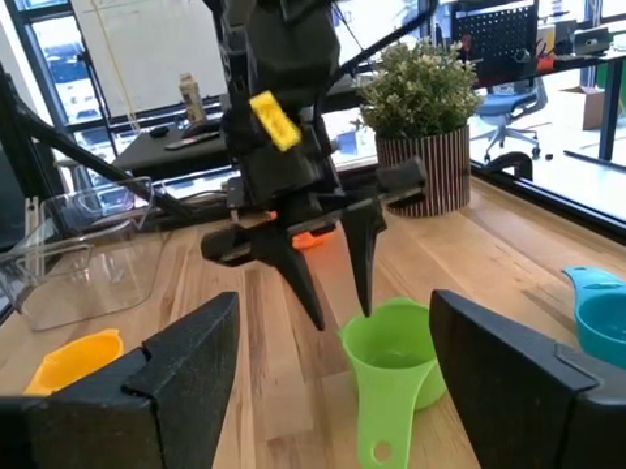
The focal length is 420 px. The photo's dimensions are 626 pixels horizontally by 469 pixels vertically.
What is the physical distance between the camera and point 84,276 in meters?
0.478

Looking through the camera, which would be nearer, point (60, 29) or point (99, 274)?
point (99, 274)

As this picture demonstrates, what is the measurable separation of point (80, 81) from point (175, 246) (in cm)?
316.6

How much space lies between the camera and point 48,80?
10.251 ft

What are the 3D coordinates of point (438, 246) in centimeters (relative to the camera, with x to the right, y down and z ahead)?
(15.5, 1.5, 52.7)

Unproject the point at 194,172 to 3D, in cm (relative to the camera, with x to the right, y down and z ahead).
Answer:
(-31.5, -16.5, 111.8)

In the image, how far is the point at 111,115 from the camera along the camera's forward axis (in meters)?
3.145

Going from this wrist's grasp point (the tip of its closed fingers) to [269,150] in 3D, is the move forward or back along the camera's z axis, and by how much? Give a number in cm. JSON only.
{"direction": "forward", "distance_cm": 16.8}

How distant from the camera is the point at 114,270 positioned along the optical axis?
0.486 m

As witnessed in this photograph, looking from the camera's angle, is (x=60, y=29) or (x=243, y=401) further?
(x=60, y=29)

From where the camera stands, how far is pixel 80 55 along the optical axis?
10.158 ft

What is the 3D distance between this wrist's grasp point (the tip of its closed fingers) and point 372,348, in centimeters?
26.1

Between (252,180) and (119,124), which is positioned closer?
(252,180)

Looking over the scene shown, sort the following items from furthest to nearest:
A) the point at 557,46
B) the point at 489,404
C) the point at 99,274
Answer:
the point at 557,46
the point at 99,274
the point at 489,404

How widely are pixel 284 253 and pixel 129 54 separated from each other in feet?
10.626

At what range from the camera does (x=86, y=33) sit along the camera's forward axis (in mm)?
2912

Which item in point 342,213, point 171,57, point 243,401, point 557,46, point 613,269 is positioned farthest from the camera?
point 171,57

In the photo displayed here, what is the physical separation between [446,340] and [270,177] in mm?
200

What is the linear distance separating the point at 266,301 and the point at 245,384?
0.428 ft

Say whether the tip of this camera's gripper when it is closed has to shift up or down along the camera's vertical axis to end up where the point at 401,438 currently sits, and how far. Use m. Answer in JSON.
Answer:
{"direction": "down", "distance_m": 0.101}

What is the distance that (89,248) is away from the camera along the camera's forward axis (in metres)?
0.463

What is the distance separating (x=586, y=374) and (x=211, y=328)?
0.206 feet

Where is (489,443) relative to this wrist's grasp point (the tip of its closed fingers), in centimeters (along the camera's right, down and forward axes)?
(2.6, 2.1, -2.8)

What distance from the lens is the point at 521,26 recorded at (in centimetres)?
213.0

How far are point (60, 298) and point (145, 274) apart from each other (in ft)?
0.357

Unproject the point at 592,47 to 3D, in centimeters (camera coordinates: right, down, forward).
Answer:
(144.1, -96.6, 221.8)

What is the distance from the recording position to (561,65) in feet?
7.224
